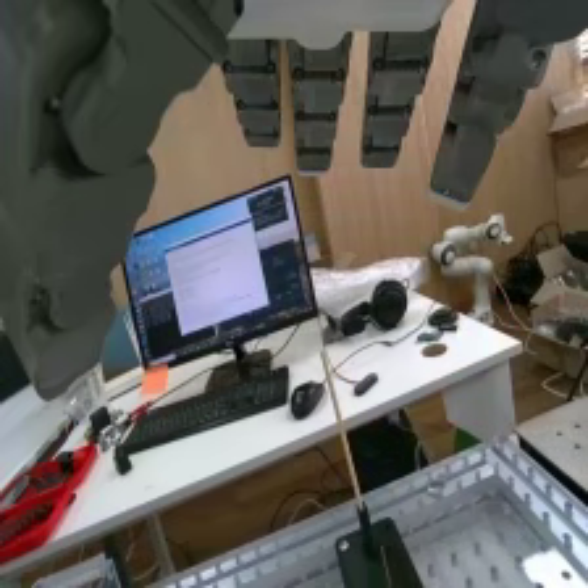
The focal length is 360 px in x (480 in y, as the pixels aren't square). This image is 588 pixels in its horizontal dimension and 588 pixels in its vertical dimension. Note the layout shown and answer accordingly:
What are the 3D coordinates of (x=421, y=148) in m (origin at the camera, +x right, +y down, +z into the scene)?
(0.883, -0.780, 2.565)

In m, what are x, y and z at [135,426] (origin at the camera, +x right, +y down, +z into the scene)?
(-0.446, 0.276, 0.981)

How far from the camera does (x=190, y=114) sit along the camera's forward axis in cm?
268.9

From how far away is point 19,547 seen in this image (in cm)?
67.5

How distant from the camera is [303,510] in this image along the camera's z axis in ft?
5.545

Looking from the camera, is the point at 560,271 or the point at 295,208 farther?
the point at 560,271

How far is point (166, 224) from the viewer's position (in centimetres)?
107.6

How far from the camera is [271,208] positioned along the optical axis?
105.0cm

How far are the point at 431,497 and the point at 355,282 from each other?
0.751m

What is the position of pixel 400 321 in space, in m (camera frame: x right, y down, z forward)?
(0.303, 0.064, 1.067)

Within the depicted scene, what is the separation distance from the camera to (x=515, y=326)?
265.6 cm

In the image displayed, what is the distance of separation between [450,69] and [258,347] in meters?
2.518

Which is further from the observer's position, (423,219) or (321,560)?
(423,219)

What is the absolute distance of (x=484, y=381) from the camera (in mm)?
776

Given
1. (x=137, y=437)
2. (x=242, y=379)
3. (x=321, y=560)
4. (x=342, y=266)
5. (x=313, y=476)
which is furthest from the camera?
(x=342, y=266)

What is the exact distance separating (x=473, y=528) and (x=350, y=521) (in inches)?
5.33

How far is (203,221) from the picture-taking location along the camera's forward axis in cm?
106.9

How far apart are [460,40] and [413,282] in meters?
2.333

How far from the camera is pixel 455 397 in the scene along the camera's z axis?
79.7 centimetres

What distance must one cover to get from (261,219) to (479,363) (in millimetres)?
636

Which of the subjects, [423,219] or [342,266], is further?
[423,219]

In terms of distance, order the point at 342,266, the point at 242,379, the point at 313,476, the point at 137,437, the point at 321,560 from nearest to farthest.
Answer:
the point at 321,560 → the point at 137,437 → the point at 242,379 → the point at 313,476 → the point at 342,266

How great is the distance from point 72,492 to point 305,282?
682 mm
